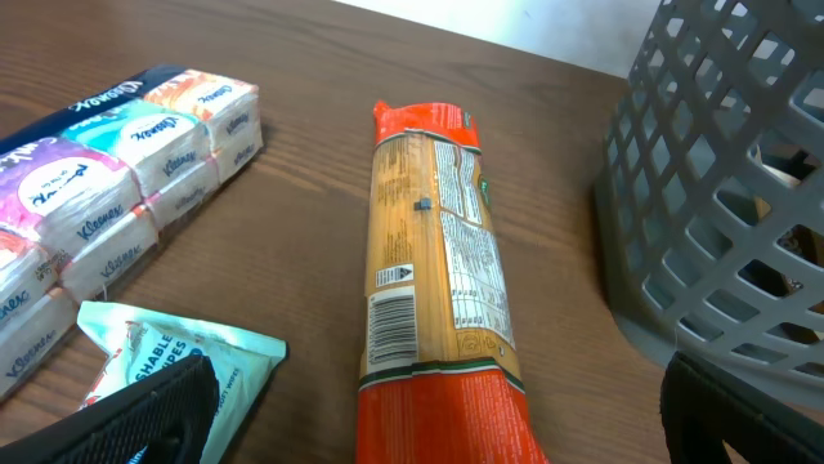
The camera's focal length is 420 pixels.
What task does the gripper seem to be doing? Picking up a packaged item
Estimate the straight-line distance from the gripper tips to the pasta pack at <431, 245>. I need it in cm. 14.5
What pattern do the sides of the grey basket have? A grid of diamond-like holes
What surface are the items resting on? They are on a brown tabletop with a wood grain look.
